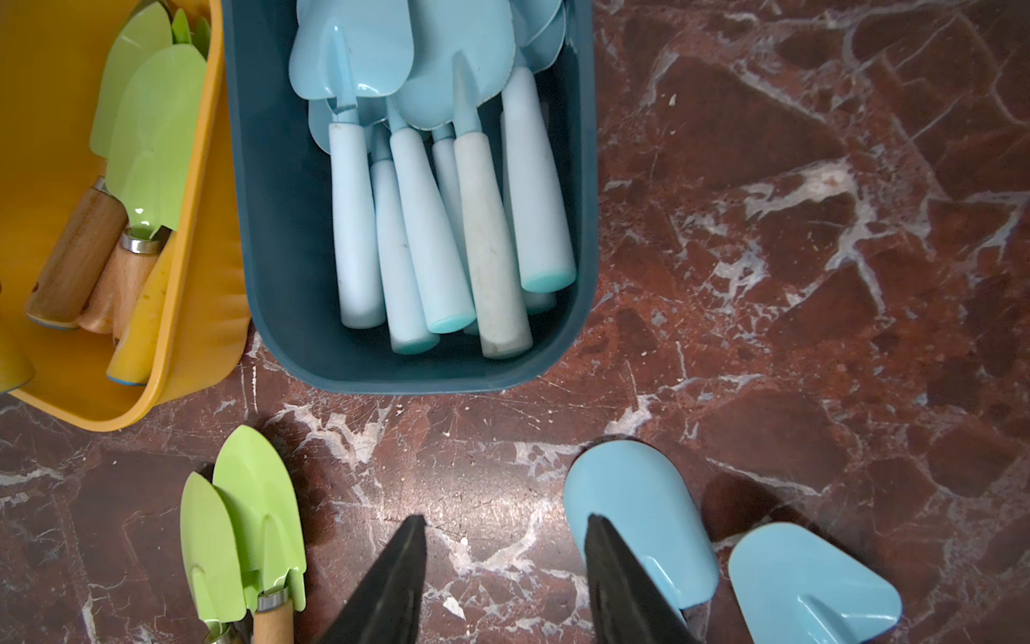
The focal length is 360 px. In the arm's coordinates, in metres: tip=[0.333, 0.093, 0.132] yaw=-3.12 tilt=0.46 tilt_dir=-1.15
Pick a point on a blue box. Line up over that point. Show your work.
Blue box: at (267, 250)
Where the gripper would land: (546, 403)
Error right in the image ≈ -0.137 m
Error up in the image ≈ 0.080 m
Image right, in the arm's axes = (cos(yaw), sin(yaw)) = (cos(-3.12), sin(-3.12)) = (-1.000, -0.022)
Image up, in the arm's axes = (-sin(yaw), cos(yaw)) = (0.022, -1.000)
Move = error right × image right + error up × image up = -0.137 × (-1.000, -0.022) + 0.080 × (0.022, -1.000) = (0.139, -0.077) m
Target = tip + move = (0.333, 0.093) + (0.139, -0.077) = (0.472, 0.016) m
Distance to move = √(0.139² + (-0.077)²) = 0.159 m
Lined up to begin with (within 0.02 m)? 0.159 ≥ 0.02, so no
